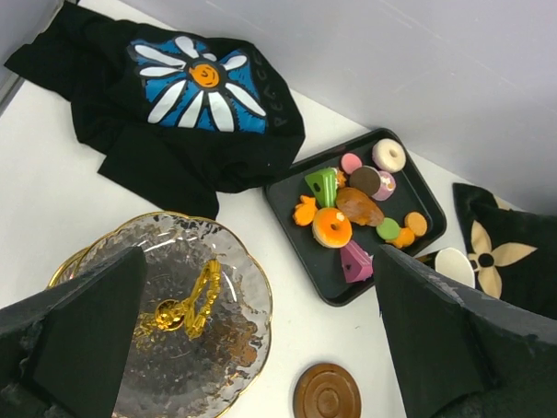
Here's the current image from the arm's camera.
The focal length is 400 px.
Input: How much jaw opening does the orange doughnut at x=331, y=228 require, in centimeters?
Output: Somewhere near 6.6cm.
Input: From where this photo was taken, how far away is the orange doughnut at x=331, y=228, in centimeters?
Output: It's about 65.6cm away.
